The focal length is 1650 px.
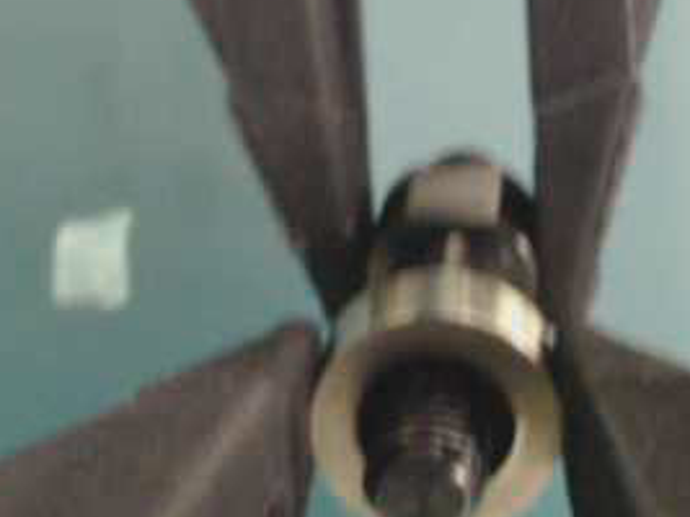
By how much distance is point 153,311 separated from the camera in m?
0.25

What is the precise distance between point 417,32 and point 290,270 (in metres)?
0.05

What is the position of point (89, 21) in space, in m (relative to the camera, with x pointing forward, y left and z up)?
(0.283, 0.043, 0.040)

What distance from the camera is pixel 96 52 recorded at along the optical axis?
0.915 ft

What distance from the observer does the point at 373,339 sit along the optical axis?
161 mm

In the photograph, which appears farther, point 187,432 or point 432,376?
point 432,376

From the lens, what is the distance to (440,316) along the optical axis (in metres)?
0.16

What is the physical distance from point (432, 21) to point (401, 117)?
2.2 cm

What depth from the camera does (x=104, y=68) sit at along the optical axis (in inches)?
10.91

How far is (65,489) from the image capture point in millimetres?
98

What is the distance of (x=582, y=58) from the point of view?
0.544ft

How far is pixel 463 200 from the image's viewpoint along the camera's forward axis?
179 millimetres

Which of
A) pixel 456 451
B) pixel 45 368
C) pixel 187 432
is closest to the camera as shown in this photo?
pixel 187 432

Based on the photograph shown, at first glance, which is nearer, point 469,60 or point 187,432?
point 187,432

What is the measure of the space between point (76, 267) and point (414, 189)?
89 millimetres

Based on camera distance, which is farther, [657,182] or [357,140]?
[657,182]

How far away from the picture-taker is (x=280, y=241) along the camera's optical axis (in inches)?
10.25

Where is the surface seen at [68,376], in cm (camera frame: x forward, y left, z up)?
(24.6, 4.1, -1.7)

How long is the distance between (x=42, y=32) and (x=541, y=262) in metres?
0.13

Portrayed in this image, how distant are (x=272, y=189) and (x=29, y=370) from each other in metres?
0.08

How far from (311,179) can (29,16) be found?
0.398ft

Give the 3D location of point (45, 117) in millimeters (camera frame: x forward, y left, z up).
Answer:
(271, 48, 23)

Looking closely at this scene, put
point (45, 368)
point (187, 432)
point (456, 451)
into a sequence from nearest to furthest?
1. point (187, 432)
2. point (456, 451)
3. point (45, 368)
